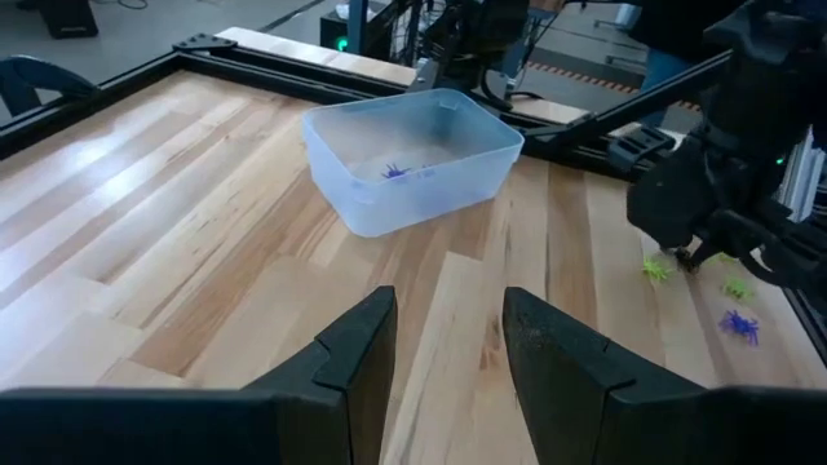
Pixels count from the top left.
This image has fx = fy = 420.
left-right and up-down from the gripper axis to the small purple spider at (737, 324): 263 millimetres right and 136 millimetres down.
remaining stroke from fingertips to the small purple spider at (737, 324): 210 millimetres.
